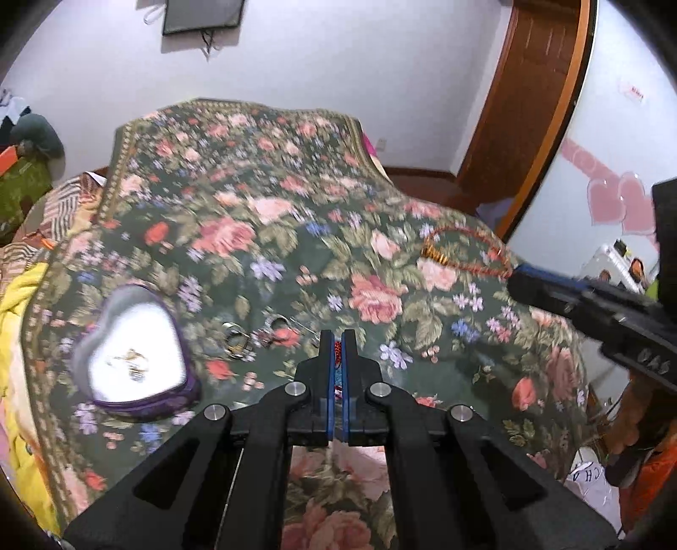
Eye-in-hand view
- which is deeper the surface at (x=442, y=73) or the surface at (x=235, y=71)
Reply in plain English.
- As for the surface at (x=442, y=73) and the surface at (x=235, y=71), the farther away is the surface at (x=442, y=73).
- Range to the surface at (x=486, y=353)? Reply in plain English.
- The depth of the surface at (x=486, y=353) is 0.182 m.
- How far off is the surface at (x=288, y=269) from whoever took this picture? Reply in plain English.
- The camera is separated from the surface at (x=288, y=269) by 0.231 m.
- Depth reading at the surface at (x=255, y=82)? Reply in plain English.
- The estimated depth of the surface at (x=255, y=82) from the camera is 1.073 m.
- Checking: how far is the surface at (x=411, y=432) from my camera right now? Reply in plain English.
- Measured from the camera, the surface at (x=411, y=432) is 0.059 m away.
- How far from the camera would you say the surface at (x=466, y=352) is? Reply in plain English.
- In this image, the depth of the surface at (x=466, y=352) is roughly 0.190 m.
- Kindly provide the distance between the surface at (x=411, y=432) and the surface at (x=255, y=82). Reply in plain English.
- The direct distance between the surface at (x=411, y=432) and the surface at (x=255, y=82) works out to 1.546 m.
